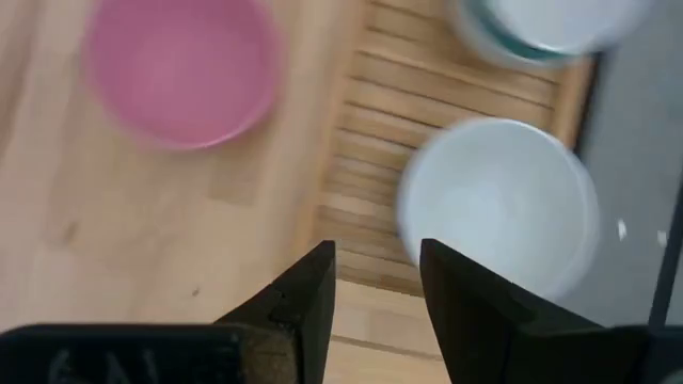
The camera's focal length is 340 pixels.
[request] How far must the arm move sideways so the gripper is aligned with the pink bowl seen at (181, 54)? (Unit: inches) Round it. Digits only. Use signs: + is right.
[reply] -7
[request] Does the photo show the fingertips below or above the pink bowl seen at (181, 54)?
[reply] below
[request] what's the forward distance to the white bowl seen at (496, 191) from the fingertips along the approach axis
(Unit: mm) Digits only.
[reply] 170
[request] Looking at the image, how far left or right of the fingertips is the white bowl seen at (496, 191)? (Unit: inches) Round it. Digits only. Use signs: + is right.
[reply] 5
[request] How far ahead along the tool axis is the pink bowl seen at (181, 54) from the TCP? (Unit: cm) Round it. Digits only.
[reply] 26
